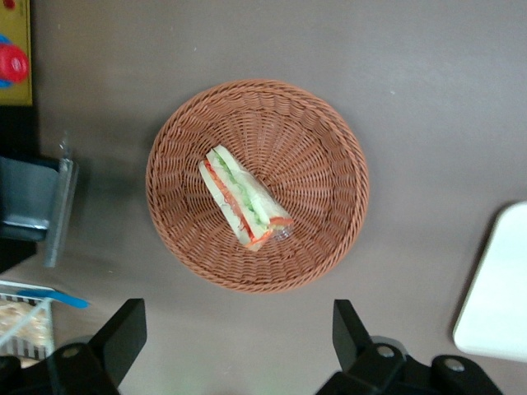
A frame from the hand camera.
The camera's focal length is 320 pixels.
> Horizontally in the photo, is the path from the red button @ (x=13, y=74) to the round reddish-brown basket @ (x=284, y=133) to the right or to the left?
right
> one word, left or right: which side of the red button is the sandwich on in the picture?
right
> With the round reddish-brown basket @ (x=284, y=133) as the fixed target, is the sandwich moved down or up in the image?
up
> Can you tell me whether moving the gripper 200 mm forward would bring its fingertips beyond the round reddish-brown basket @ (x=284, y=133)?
no
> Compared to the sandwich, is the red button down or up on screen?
up
